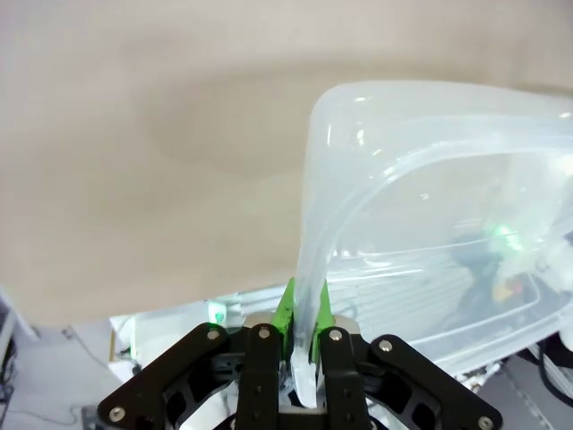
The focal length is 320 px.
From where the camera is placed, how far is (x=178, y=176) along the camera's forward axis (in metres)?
0.281

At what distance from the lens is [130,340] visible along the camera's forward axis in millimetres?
475

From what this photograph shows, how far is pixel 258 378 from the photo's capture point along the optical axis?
88 millimetres

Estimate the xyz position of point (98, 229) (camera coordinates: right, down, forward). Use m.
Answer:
(-0.185, 0.010, 0.282)

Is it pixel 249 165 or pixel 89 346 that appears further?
pixel 89 346

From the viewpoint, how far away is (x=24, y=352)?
1.346m

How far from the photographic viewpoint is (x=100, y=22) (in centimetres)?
19.1

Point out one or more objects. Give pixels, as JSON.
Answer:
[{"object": "basket", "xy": [430, 216]}]

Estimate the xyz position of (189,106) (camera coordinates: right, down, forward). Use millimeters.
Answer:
(-81, -94, 251)

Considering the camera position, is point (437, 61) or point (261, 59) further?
point (437, 61)

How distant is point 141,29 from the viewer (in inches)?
8.06

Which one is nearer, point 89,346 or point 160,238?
point 160,238

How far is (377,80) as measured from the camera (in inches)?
11.14

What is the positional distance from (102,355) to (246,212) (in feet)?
5.756

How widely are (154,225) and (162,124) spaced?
10.0 cm

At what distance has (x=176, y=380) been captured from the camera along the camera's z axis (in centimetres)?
8.6

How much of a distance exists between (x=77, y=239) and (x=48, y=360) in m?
1.855

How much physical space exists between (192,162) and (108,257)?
13.7 cm
